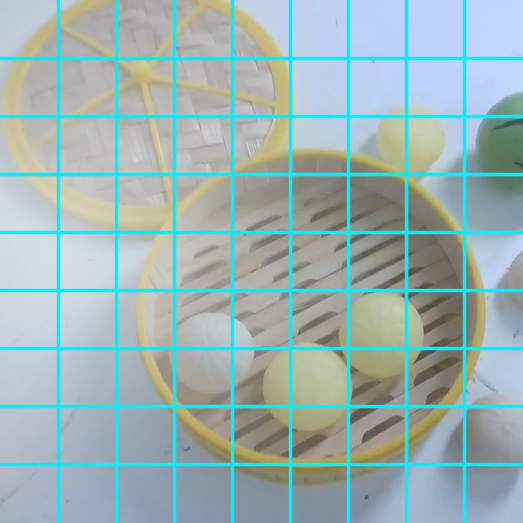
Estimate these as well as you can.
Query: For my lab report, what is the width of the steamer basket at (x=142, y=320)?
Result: 8.6 inches
